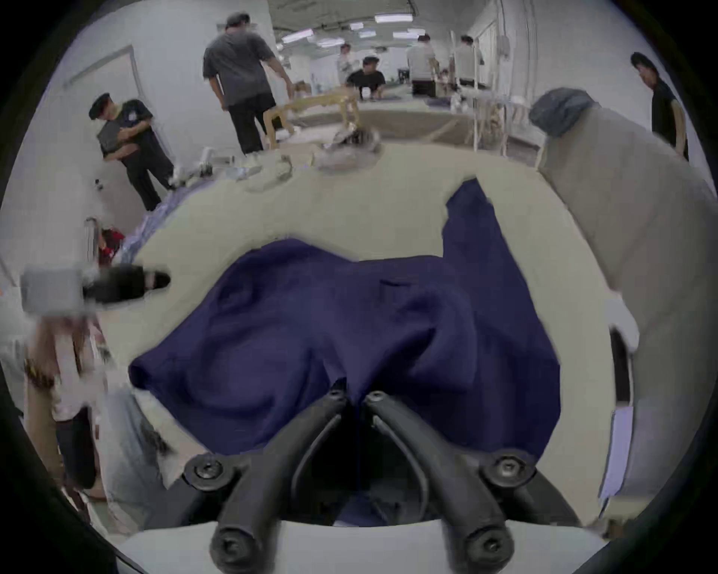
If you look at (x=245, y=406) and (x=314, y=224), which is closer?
(x=245, y=406)

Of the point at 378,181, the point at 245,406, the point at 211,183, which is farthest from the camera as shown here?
the point at 211,183

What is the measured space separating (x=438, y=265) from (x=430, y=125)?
1803 millimetres

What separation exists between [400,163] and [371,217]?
1.107 feet

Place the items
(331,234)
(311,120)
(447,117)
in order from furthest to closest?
(311,120) → (447,117) → (331,234)

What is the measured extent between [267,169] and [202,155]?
1.815 feet

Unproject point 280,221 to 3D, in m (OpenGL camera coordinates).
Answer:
(-0.186, 0.158, -0.469)

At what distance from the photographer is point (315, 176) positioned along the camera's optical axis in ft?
1.994

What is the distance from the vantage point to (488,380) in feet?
0.612

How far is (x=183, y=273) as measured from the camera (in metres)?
0.409

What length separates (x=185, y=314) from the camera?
334 mm

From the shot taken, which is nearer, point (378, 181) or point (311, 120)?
point (378, 181)

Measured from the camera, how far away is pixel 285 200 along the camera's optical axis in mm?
530

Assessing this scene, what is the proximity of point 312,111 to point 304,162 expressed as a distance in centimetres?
156.2

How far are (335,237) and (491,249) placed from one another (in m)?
0.288

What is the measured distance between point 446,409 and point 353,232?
342 mm

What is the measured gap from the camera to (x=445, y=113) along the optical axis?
1.287 m

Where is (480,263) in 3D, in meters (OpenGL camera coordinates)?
(0.189, 0.038, -0.295)

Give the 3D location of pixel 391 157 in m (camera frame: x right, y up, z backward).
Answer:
(0.114, 0.464, -0.660)

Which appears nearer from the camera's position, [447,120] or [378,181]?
[378,181]

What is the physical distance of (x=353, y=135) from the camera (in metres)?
0.633

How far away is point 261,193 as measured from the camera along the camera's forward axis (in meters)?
0.590

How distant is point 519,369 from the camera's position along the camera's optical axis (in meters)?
0.190
